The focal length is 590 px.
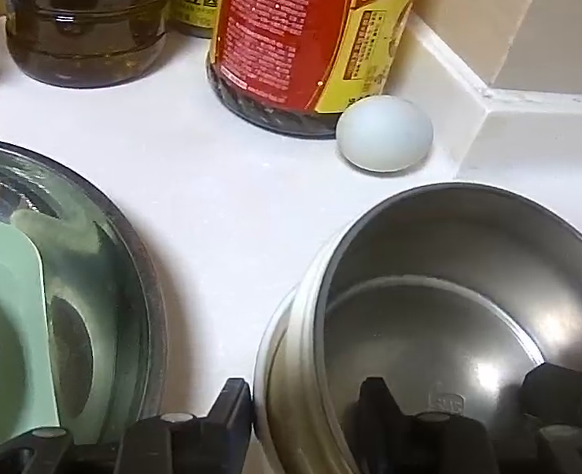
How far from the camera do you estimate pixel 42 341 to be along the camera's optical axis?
0.670 ft

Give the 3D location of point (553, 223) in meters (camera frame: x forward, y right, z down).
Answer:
(0.170, 0.081, -0.005)

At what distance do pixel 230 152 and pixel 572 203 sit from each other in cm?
23.1

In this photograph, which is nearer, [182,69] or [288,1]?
[288,1]

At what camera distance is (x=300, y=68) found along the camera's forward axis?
311 mm

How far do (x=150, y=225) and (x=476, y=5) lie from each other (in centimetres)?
22.9

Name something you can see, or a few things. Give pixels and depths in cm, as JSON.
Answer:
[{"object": "green square plate", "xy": [18, 272], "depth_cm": 22.3}, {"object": "pale egg", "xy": [384, 134], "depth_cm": 31.9}]

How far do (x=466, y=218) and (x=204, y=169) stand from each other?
17.4cm

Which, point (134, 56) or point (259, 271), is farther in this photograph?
point (134, 56)

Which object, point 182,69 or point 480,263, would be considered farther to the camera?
point 182,69

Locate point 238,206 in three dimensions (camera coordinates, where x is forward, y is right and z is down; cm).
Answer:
(29.9, -2.7, -1.6)

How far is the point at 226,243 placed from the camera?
280mm

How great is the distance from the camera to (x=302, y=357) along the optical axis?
12.9 cm

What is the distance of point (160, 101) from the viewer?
1.142ft

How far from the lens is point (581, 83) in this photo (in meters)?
0.351

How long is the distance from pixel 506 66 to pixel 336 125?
4.25 inches

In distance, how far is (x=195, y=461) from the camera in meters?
0.099

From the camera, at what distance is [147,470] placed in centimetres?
8.2
